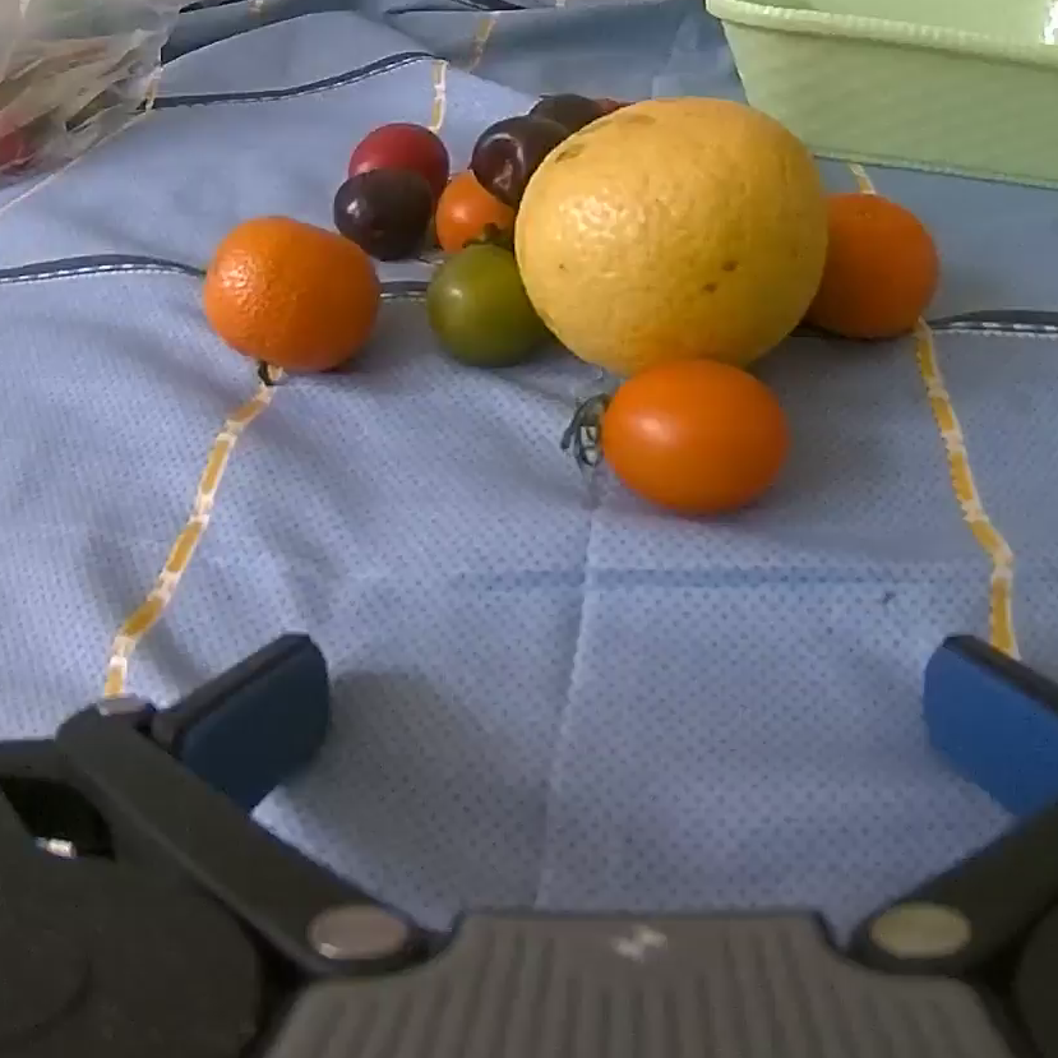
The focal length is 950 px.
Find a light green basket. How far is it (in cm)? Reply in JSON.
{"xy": [948, 83], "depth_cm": 28.1}
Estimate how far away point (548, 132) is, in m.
0.245
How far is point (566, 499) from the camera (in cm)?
18.2
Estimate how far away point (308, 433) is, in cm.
19.8
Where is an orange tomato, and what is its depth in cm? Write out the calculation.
Location: (696, 434)
Edge pixels: (606, 407), (781, 465)
Size in the image = sqrt((781 - 606)^2 + (465 - 407)^2) = 184 px
Physical size: about 3.4 cm
Depth = focal length * physical size / size in the image = 950 * 3.4 / 184 = 17.6 cm
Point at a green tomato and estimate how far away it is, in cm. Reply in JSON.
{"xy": [485, 304], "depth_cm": 20.4}
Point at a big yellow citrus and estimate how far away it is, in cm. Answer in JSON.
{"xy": [670, 236], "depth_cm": 17.3}
